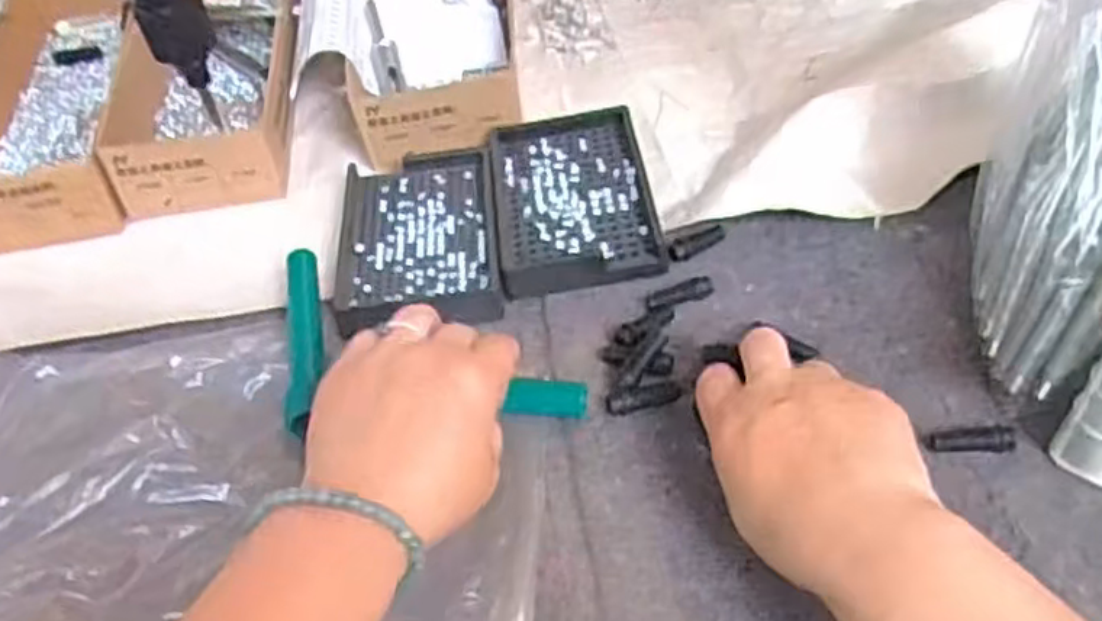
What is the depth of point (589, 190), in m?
0.562
